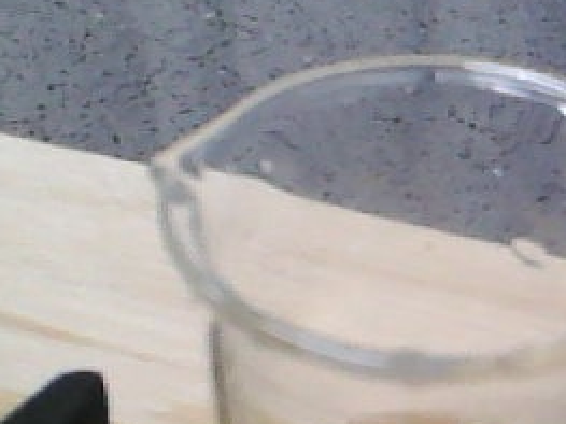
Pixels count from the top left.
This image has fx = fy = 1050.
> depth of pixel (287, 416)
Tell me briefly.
From the viewpoint of this photo, pixel (287, 416) is 15.1 cm away.
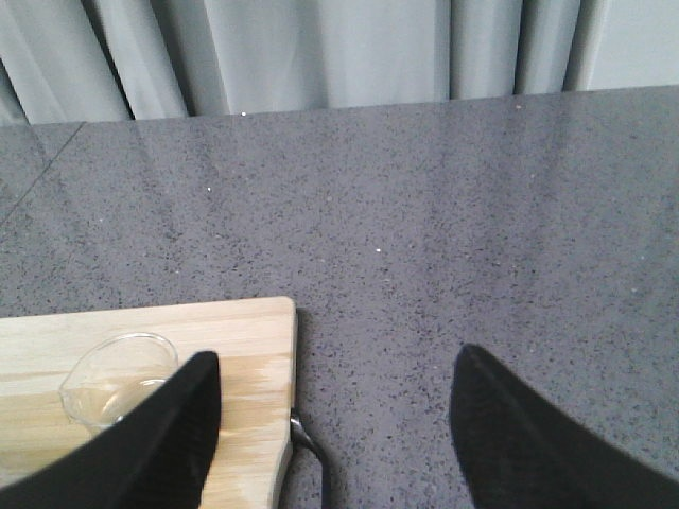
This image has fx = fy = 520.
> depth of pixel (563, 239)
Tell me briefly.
From the viewpoint of this photo, pixel (563, 239) is 39.2 cm away.
